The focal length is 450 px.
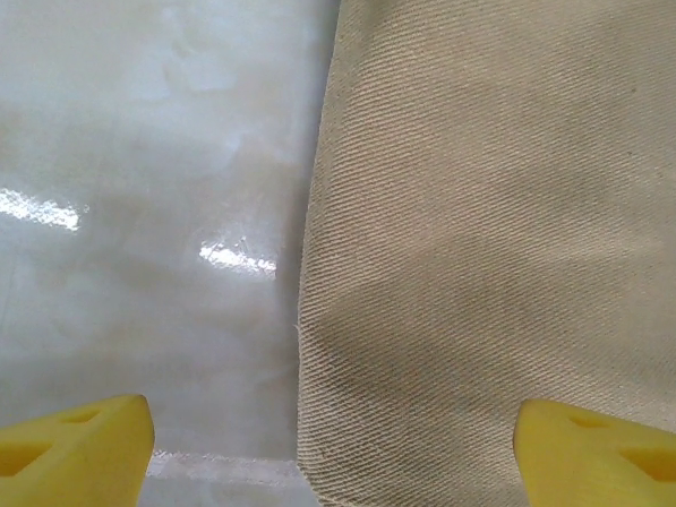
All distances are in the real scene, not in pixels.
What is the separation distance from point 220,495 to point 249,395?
0.107 feet

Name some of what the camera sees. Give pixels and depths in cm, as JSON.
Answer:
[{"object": "trousers", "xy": [507, 208], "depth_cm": 14.1}]

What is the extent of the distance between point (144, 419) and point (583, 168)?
0.150 metres

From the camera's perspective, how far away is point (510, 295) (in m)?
0.140

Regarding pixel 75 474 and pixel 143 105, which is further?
pixel 143 105

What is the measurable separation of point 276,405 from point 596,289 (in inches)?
4.47

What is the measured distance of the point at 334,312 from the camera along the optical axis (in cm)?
12.3

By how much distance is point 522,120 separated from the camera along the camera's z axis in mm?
143

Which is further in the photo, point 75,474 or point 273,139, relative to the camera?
point 273,139

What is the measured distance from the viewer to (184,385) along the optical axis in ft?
0.435

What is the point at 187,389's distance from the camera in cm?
13.3

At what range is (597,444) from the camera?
71 millimetres

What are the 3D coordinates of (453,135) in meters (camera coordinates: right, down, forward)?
(0.035, -0.035, 0.134)

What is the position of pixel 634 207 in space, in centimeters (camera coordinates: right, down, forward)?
(10.5, -1.6, 15.8)

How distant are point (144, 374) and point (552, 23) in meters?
0.169

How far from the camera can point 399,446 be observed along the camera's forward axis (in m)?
0.123

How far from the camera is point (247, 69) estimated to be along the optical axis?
0.136m

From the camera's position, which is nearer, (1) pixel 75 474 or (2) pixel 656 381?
(1) pixel 75 474
